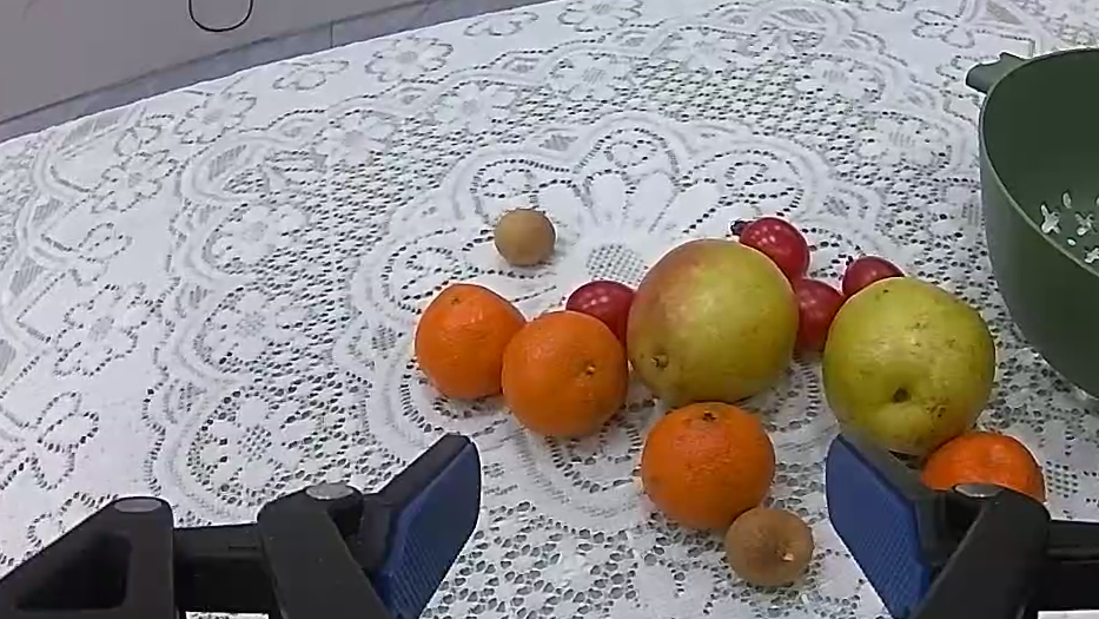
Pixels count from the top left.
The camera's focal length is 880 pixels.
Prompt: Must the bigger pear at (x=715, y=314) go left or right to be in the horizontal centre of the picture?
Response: Left

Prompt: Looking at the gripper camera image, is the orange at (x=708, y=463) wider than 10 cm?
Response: Nope

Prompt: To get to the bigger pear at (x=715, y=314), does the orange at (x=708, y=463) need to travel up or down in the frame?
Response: Up

